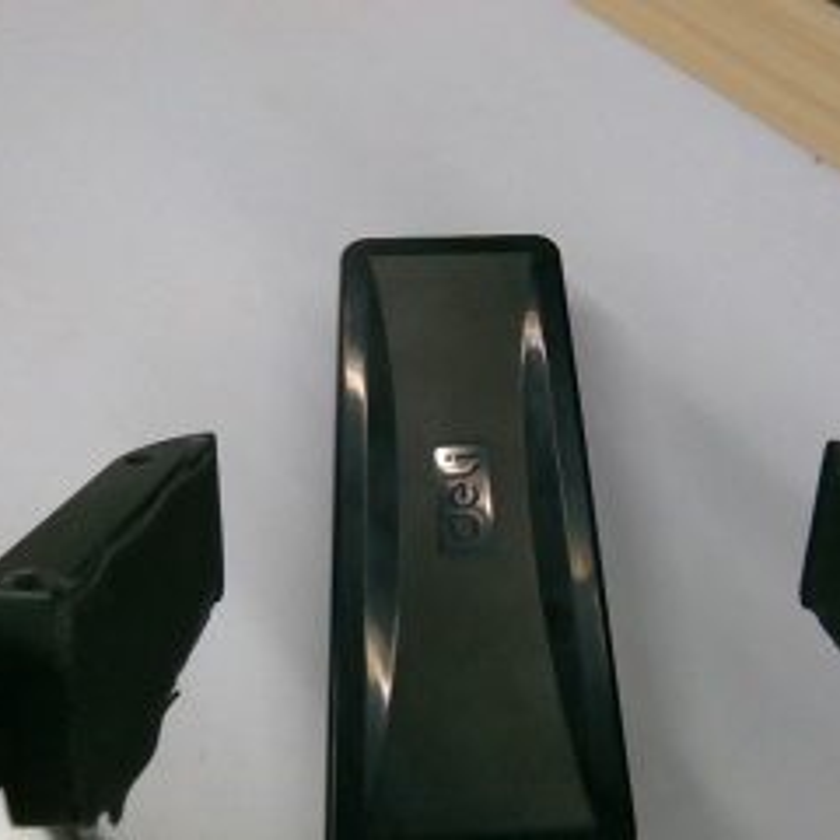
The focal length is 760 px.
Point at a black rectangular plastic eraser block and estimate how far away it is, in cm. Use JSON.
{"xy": [477, 726], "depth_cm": 12.3}
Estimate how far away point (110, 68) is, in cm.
23.6
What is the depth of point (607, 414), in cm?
18.2
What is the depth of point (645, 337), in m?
0.192
